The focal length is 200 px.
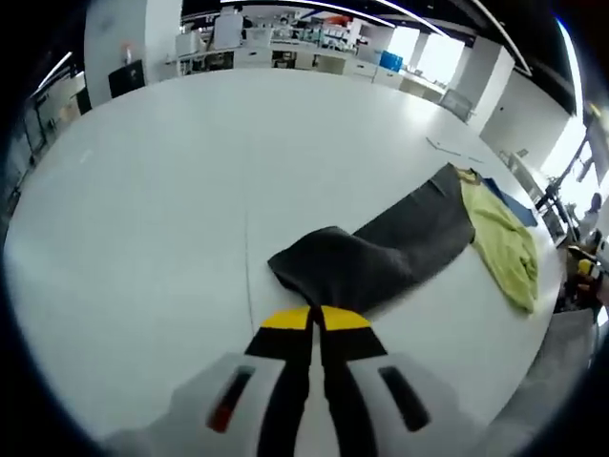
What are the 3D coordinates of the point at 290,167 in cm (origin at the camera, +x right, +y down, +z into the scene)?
(-1.9, -8.3, 26.6)

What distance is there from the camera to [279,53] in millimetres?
3190

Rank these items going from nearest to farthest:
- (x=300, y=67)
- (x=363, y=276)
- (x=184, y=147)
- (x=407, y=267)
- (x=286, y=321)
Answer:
(x=286, y=321), (x=363, y=276), (x=407, y=267), (x=184, y=147), (x=300, y=67)

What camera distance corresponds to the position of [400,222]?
0.23m

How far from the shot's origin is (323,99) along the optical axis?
45.4 cm

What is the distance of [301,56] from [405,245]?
4.97 m

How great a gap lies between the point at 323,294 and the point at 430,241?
170mm

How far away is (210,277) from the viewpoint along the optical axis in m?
0.17

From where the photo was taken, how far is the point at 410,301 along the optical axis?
0.585 ft

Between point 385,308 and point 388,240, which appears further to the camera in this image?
point 388,240

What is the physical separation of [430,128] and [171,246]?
0.73 m

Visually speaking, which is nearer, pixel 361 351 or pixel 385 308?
pixel 361 351

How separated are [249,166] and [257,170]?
0.01m

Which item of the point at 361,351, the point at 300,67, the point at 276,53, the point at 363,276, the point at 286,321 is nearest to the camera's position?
the point at 361,351

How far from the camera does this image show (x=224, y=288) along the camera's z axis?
16.4 cm

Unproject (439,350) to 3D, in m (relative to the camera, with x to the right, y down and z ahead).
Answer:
(0.140, 0.131, 0.147)

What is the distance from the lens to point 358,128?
0.38 meters

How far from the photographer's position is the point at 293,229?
21.0 centimetres

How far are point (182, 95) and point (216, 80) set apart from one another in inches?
6.36

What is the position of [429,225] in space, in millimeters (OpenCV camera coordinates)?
(171, -3, 240)

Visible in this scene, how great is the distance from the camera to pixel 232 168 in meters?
0.25

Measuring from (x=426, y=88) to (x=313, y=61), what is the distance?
2.68m

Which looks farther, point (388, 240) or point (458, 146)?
point (458, 146)
